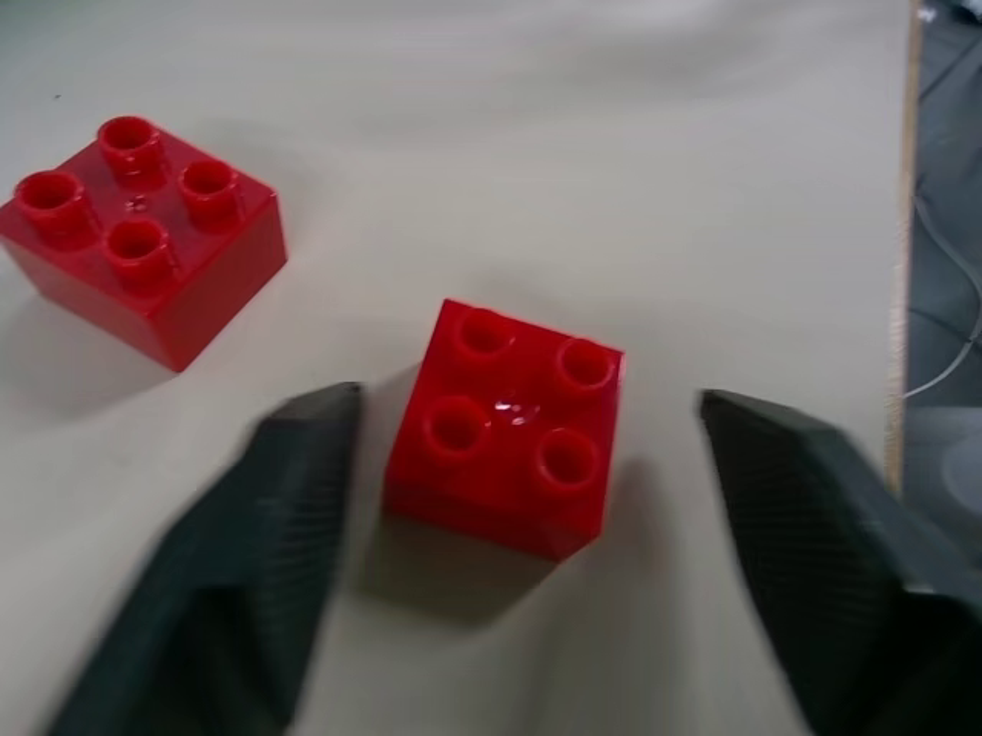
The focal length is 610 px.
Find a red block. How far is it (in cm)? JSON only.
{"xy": [151, 238], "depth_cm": 9.9}
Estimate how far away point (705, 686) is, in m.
0.09
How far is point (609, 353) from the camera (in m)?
0.09
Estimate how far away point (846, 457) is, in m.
0.07
